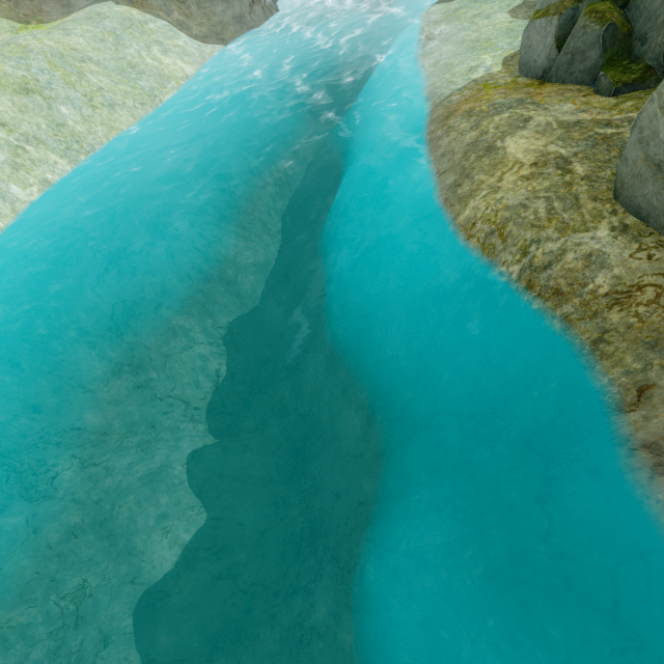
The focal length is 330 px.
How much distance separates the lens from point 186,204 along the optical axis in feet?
54.2

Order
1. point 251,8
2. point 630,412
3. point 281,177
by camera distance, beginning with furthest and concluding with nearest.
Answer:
point 251,8
point 281,177
point 630,412

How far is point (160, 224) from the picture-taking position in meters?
15.8

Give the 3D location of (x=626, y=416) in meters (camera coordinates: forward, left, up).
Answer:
(5.57, -4.93, -1.42)

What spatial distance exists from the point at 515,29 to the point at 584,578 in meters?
19.2

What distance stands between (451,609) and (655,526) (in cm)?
364

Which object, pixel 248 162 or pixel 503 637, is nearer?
pixel 503 637

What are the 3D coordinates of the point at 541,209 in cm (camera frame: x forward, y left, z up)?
(735, -463, 272)

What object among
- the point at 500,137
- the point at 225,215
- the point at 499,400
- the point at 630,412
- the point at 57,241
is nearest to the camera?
the point at 630,412

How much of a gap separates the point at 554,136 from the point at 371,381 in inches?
322

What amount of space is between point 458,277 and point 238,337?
11.9 meters

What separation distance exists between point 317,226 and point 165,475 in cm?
1432

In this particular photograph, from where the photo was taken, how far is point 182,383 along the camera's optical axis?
14.9 meters

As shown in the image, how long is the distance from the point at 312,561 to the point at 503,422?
9152 millimetres

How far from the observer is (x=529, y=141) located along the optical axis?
8.45 m

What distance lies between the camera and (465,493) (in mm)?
7371

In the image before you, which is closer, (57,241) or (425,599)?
(425,599)

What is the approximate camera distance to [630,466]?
5.30 metres

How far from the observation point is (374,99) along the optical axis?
16203 mm

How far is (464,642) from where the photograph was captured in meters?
5.86

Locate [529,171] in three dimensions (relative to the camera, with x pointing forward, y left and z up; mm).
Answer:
(7918, -4714, 3823)

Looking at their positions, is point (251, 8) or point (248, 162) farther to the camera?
point (251, 8)

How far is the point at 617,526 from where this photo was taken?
5270mm
